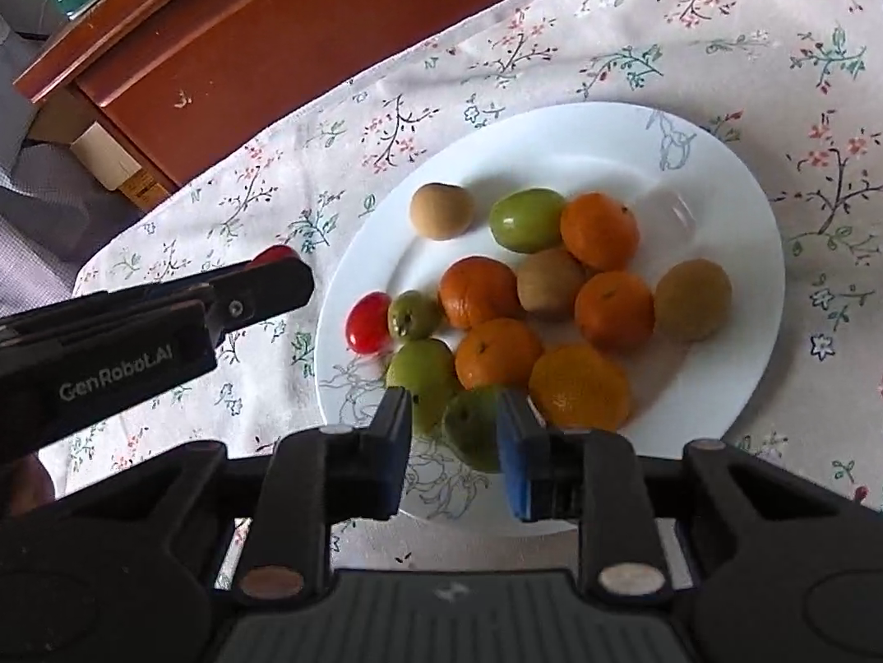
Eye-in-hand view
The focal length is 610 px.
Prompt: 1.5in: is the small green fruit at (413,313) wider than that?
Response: no

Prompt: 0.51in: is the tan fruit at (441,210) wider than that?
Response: yes

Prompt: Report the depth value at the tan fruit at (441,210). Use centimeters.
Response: 28.3cm

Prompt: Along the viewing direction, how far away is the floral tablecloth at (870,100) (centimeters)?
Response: 22.9cm

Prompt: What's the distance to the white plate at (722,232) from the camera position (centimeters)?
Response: 22.4cm

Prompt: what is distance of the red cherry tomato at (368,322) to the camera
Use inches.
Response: 10.4in

